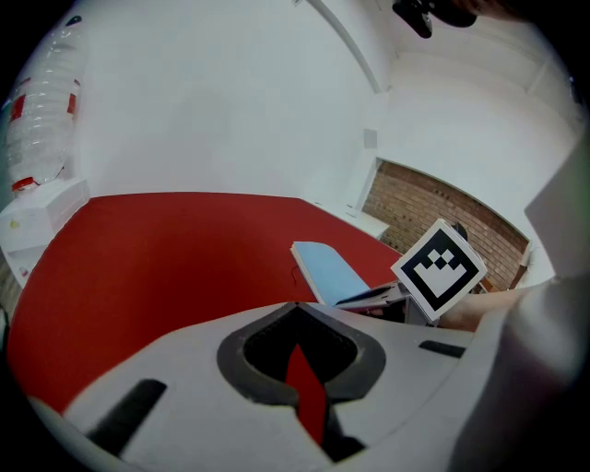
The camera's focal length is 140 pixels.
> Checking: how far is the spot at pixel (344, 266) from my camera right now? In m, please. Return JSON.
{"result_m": 0.347}
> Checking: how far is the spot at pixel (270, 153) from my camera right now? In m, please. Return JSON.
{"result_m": 0.708}
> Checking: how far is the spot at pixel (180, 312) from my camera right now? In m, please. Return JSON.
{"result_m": 0.143}
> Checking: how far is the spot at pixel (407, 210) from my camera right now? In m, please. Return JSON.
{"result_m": 1.346}
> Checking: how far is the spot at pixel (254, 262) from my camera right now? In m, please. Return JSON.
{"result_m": 0.285}
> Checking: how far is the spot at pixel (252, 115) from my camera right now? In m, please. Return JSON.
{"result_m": 0.526}
